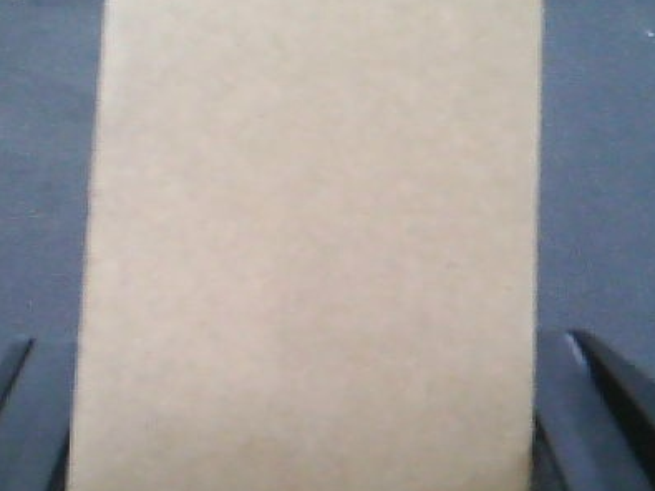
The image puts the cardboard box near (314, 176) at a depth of 0.088 m.
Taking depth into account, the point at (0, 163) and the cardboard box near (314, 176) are 0.651 m apart.
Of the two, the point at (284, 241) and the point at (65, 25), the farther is the point at (65, 25).
